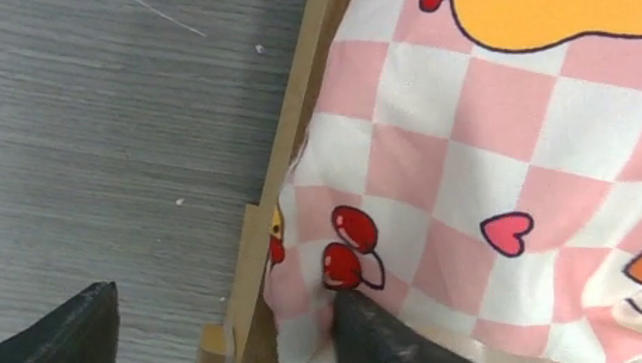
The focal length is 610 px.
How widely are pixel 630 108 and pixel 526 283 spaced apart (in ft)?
0.122

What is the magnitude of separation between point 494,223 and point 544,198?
0.033 ft

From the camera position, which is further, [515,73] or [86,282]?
[86,282]

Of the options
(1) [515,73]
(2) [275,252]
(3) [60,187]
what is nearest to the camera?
(1) [515,73]

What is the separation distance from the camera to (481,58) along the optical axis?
0.122 metres

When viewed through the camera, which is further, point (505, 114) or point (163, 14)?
point (163, 14)

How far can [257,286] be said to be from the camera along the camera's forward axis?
153 mm

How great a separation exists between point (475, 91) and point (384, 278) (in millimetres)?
43

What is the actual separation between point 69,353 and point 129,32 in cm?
18.3

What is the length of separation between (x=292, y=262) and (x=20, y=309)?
15.9cm

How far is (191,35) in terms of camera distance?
0.256 m

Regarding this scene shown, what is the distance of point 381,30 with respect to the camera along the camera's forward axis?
0.128 m

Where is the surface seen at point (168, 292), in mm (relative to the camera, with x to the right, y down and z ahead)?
(-65, 47, 251)

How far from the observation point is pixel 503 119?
0.122m

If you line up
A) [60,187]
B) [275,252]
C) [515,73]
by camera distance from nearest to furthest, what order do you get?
[515,73] → [275,252] → [60,187]

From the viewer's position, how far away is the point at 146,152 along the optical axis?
251 mm

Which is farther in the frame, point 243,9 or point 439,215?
point 243,9

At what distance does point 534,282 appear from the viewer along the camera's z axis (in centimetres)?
12.8

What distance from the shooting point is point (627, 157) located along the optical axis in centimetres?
12.0

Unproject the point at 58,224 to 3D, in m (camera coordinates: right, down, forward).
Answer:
(-0.111, 0.018, 0.244)

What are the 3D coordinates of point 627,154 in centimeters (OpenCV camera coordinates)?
(5.5, -0.4, 12.0)

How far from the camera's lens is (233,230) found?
0.257 metres
